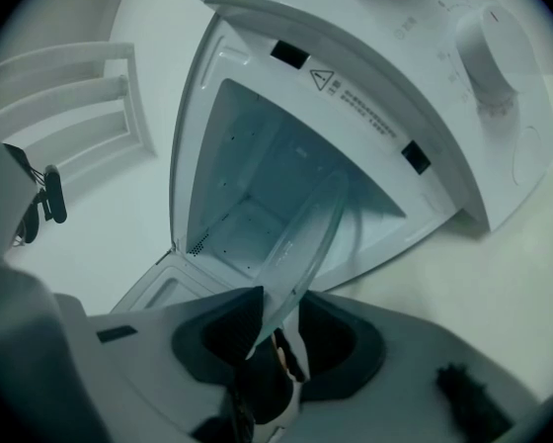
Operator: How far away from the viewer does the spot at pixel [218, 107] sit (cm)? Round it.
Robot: Roughly 9 centimeters.
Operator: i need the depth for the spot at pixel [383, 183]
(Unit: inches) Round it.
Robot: Maybe 3 inches.
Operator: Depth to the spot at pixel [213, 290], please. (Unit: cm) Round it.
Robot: Estimated at 25 centimeters.
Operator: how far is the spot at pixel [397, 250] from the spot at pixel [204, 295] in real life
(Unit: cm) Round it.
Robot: Around 29 centimeters.
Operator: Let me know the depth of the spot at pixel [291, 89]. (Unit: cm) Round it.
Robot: It's about 7 centimeters away.
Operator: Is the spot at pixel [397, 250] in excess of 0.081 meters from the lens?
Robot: yep
